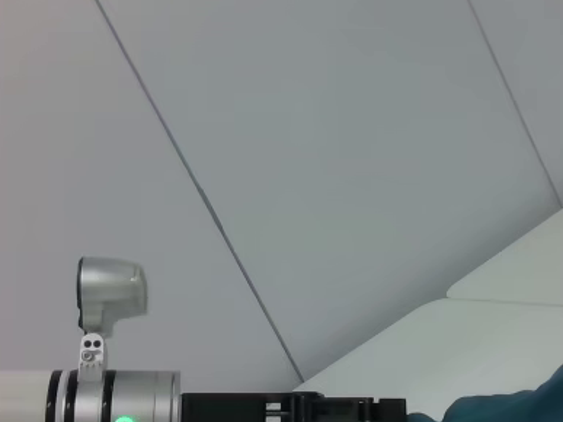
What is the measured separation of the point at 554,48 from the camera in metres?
1.059

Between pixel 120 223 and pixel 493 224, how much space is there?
43.8 centimetres

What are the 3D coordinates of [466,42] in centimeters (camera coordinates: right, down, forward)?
(21.6, -19.6, 102.5)

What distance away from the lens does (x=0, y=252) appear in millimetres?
873

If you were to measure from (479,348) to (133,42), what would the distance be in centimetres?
45.9

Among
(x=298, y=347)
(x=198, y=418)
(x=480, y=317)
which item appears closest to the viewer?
(x=198, y=418)

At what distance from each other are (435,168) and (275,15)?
0.252m

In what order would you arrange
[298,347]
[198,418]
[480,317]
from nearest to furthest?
[198,418]
[480,317]
[298,347]

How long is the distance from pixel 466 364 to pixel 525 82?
1.426 feet

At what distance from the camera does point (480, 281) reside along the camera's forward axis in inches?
36.88

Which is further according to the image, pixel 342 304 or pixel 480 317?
pixel 342 304

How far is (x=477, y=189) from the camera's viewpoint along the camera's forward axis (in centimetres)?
103.3

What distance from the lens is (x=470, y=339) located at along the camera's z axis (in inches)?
31.35

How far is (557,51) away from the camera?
3.481 ft

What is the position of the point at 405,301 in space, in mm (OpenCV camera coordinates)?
(142, 105, 1005)

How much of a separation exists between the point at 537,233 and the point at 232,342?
14.43 inches

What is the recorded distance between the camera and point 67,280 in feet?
2.927

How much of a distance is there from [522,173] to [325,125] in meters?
0.260

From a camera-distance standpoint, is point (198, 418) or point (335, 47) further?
point (335, 47)

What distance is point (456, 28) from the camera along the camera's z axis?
1020mm

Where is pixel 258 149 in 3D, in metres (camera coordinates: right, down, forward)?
(-0.025, -0.067, 0.953)

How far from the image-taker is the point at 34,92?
2.897 feet

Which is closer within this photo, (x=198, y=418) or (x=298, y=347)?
(x=198, y=418)
